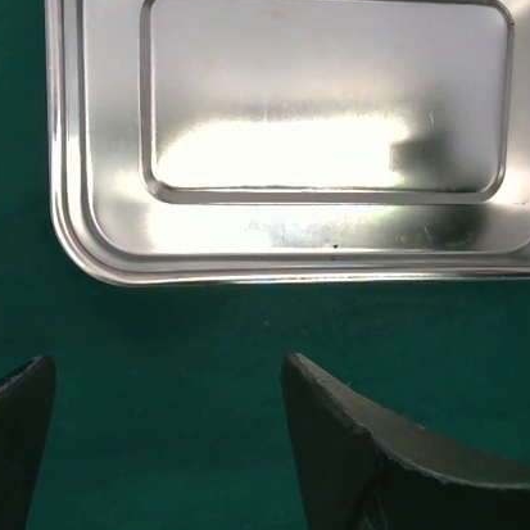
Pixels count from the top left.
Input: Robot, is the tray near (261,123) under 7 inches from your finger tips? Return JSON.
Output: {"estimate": true}
